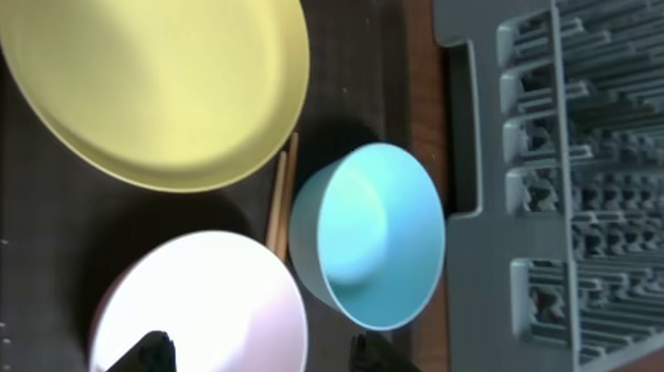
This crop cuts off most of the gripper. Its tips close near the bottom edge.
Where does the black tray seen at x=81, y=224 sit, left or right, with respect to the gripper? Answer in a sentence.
To center on the black tray seen at x=81, y=224, the arm must translate left.

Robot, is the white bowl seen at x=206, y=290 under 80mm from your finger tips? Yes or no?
No

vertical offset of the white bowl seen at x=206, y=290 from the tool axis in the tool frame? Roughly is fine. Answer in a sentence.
The TCP, moving up or down in the end effector's frame to center on the white bowl seen at x=206, y=290, needs to go 112mm down.

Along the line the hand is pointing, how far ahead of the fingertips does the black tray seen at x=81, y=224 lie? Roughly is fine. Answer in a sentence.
The black tray seen at x=81, y=224 lies ahead of the gripper tips, along the gripper axis, by 152mm.

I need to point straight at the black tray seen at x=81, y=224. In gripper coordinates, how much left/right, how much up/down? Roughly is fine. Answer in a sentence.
To center the black tray seen at x=81, y=224 on the tool axis, the gripper moves 93mm to the left and 62mm down.

